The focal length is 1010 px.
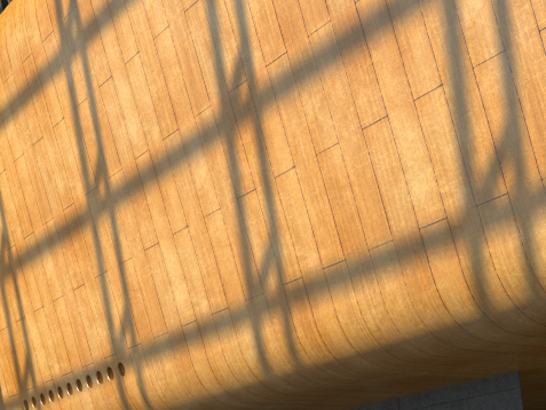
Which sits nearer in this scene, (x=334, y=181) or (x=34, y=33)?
(x=334, y=181)

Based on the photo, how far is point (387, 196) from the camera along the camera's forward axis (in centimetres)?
755

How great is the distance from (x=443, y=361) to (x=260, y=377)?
6.19 feet

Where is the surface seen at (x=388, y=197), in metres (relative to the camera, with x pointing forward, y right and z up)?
(7.55, 0.86, 0.05)

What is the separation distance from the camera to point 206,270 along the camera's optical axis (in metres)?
9.51

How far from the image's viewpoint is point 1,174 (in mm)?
12662

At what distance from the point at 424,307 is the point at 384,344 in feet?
2.12

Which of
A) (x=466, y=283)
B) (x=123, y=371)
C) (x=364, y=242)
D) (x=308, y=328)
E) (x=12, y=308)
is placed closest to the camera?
(x=466, y=283)

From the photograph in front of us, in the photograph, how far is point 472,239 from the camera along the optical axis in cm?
695

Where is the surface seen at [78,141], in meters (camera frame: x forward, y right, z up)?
(11.08, -2.06, 0.65)

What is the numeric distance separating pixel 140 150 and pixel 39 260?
278 cm

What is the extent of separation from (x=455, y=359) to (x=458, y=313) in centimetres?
96

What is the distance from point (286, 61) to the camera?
8.29m

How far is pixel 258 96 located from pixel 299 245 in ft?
4.21

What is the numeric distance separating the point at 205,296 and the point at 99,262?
197 cm

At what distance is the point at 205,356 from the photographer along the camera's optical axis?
9689 mm

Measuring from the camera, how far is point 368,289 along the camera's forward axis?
781 cm

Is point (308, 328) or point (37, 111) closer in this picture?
point (308, 328)

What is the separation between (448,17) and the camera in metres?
6.94

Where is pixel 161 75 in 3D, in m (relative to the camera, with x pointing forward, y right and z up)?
(9.70, -1.02, 1.18)

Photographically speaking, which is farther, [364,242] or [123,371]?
[123,371]

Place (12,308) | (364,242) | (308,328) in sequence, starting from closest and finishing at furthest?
(364,242)
(308,328)
(12,308)

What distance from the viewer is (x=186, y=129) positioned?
9499 millimetres
